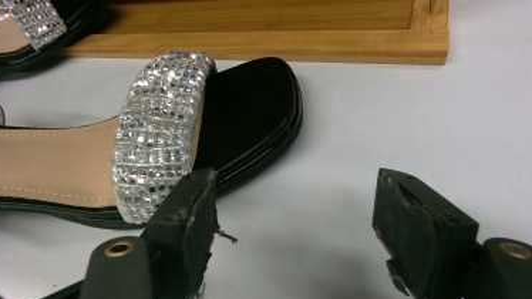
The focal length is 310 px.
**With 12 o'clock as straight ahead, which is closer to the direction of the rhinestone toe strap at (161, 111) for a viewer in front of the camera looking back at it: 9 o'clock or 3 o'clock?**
3 o'clock

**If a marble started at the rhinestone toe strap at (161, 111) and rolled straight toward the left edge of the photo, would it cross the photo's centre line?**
No

